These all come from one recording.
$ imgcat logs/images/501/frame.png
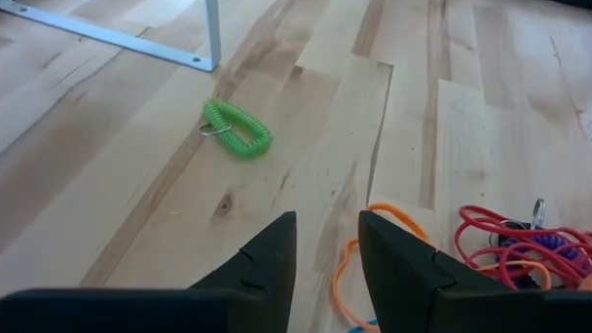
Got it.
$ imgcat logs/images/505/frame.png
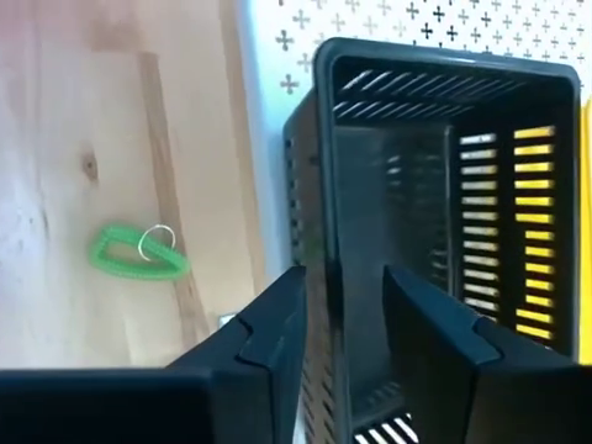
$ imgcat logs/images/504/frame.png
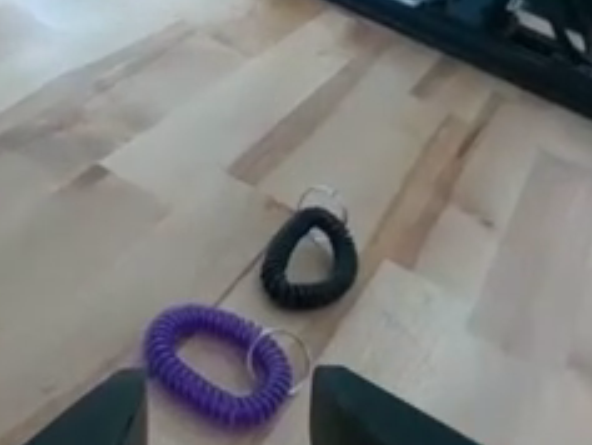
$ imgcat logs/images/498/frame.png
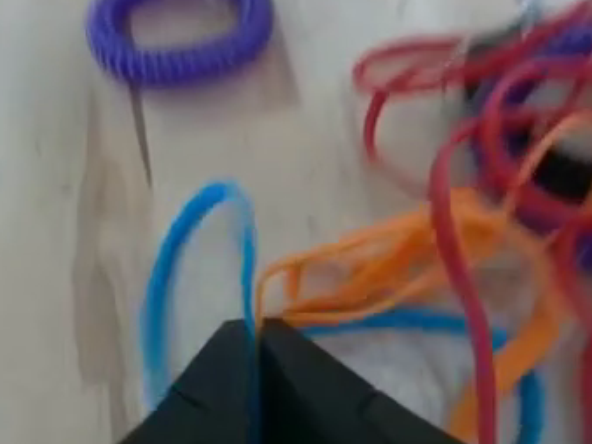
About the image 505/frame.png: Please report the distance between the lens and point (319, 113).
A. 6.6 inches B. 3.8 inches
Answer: B. 3.8 inches
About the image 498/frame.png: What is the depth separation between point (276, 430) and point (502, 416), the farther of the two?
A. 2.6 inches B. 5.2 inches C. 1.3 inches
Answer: C. 1.3 inches
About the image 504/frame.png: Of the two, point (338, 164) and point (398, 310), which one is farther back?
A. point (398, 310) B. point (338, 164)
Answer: B. point (338, 164)
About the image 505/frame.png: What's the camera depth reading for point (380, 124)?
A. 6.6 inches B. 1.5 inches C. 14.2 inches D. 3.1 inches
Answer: A. 6.6 inches
